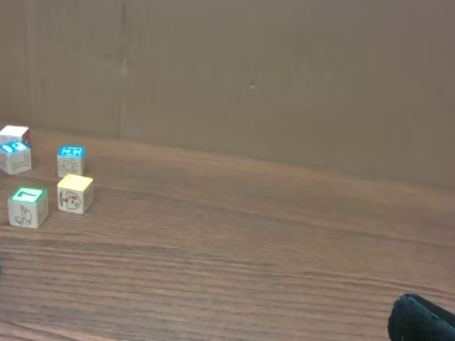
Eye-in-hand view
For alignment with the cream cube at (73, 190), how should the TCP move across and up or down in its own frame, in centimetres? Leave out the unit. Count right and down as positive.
(-13.6, 13.2)
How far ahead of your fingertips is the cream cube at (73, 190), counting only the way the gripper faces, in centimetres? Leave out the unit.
30.9
